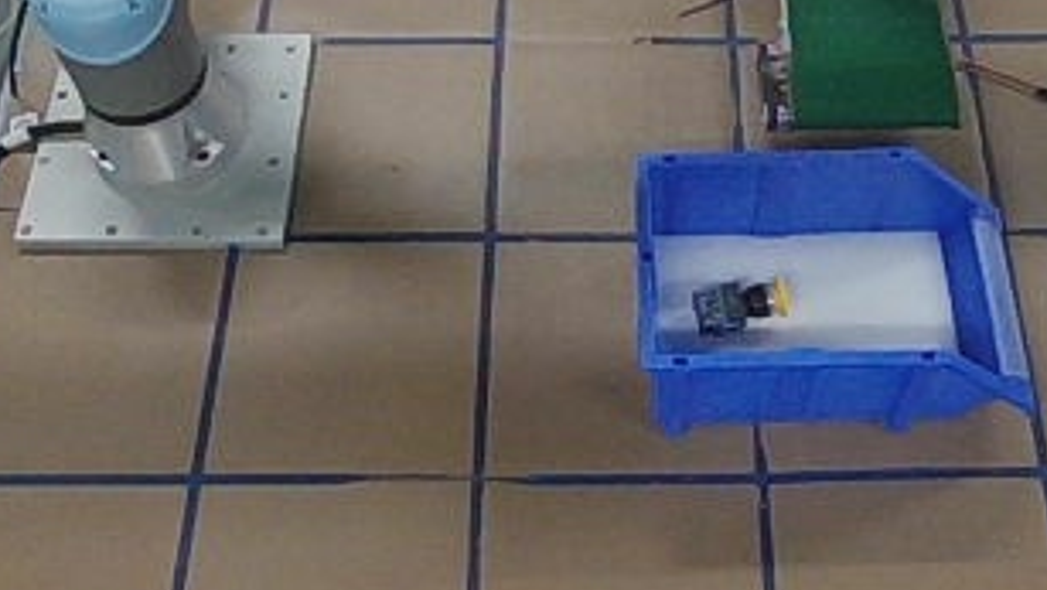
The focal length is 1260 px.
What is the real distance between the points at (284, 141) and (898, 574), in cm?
69.6
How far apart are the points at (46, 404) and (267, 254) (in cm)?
23.1
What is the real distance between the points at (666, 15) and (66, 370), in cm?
67.7
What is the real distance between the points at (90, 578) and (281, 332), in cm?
25.9
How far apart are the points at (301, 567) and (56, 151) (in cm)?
49.1
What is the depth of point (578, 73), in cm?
127.4
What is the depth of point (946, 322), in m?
1.090
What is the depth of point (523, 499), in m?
1.054
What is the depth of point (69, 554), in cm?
103.2
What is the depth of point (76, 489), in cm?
105.9
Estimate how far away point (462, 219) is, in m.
1.188
